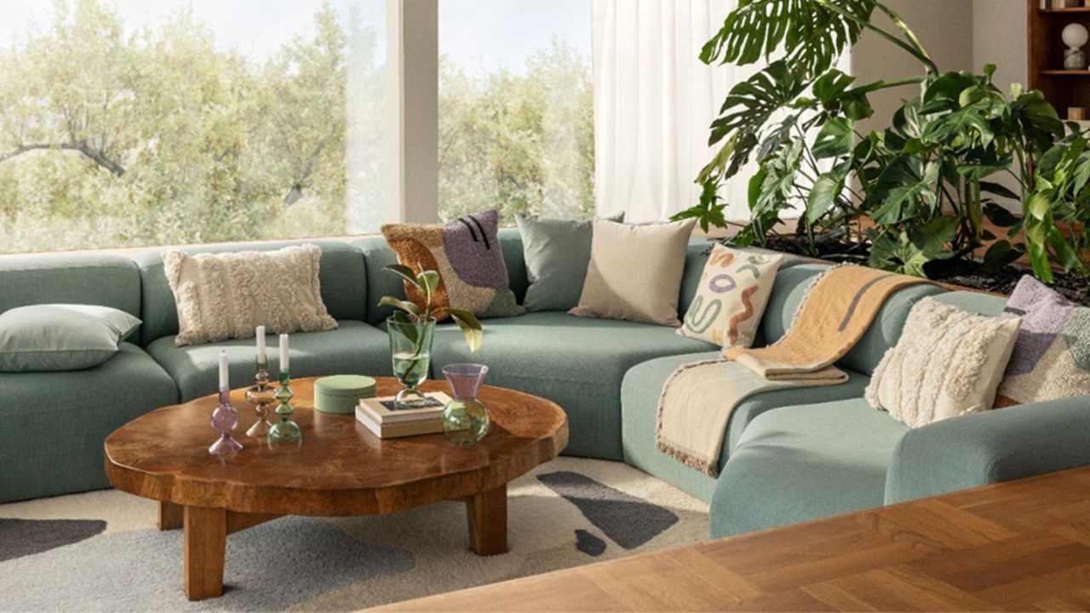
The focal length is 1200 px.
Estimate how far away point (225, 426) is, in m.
2.992
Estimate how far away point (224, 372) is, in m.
3.010
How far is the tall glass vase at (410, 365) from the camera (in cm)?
334.4
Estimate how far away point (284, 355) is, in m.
3.170
